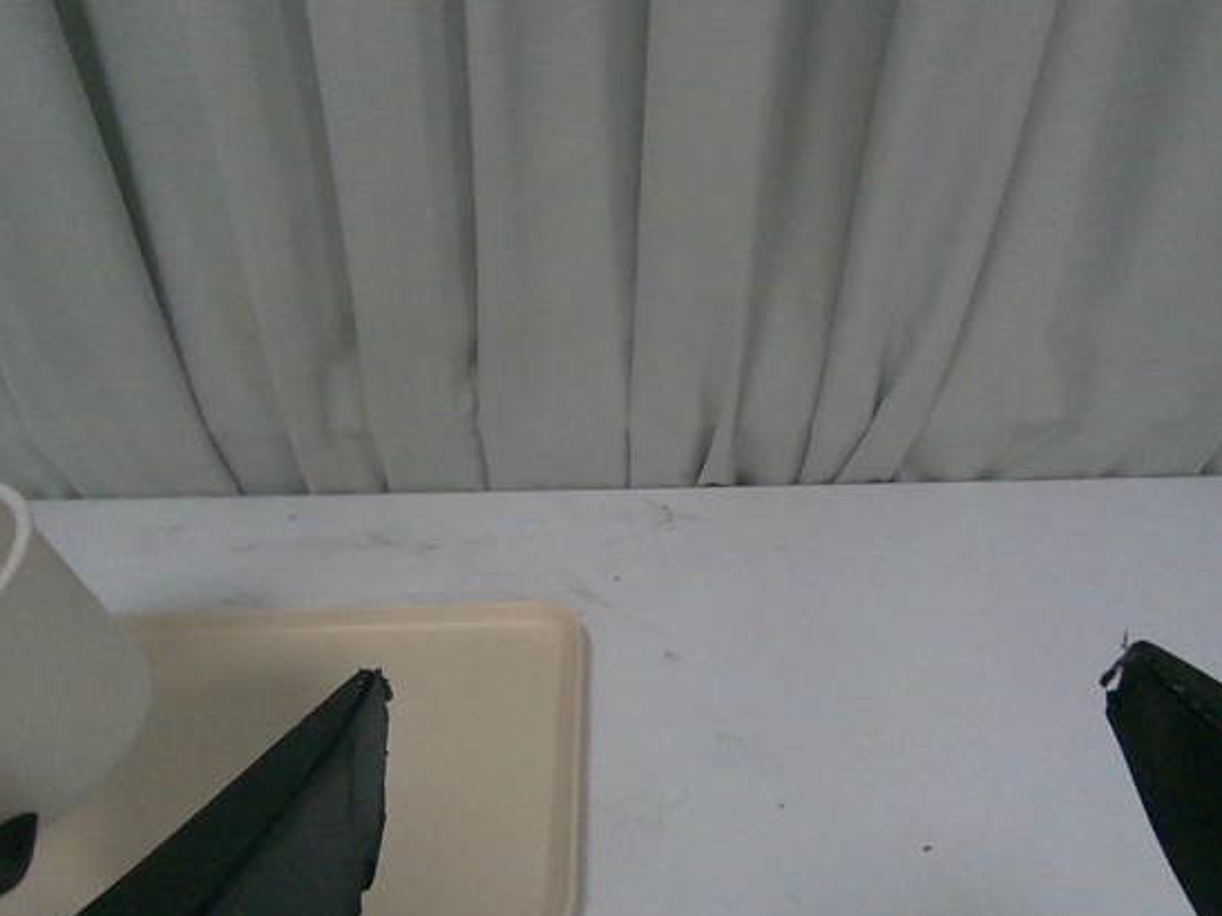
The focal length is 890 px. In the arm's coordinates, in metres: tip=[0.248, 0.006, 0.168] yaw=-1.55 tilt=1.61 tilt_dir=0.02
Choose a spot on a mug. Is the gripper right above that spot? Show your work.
Mug: pixel (16, 669)
Where the gripper would land: below the picture
Offset right in the picture: about -0.211 m
Offset up in the picture: about 0.140 m
Picture right, in the arm's axes = (cos(yaw), sin(yaw)) = (cos(-1.55), sin(-1.55)) = (0.021, -1.000)
Picture up, in the arm's axes = (-sin(yaw), cos(yaw)) = (1.000, 0.021)
Move = offset right * picture right + offset up * picture up = -0.211 * (0.021, -1.000) + 0.140 * (1.000, 0.021) = (0.136, 0.214) m
New position = tip + move = (0.248, 0.006) + (0.136, 0.214) = (0.384, 0.220) m
Length of the move = sqrt(0.136^2 + 0.214^2) = 0.254 m
Lined up (within 0.02 m)? 0.254 >= 0.02, so no
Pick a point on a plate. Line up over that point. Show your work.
Plate: pixel (488, 778)
Where the gripper would land: below the picture
Offset right in the picture: about -0.086 m
Offset up in the picture: about 0.225 m
Picture right, in the arm's axes = (cos(yaw), sin(yaw)) = (cos(-1.55), sin(-1.55)) = (0.021, -1.000)
Picture up, in the arm's axes = (-sin(yaw), cos(yaw)) = (1.000, 0.021)
Move = offset right * picture right + offset up * picture up = -0.086 * (0.021, -1.000) + 0.225 * (1.000, 0.021) = (0.223, 0.091) m
New position = tip + move = (0.248, 0.006) + (0.223, 0.091) = (0.471, 0.097) m
Length of the move = sqrt(0.223^2 + 0.091^2) = 0.241 m
Lined up before moving (within 0.02 m)? 0.241 >= 0.02, so no
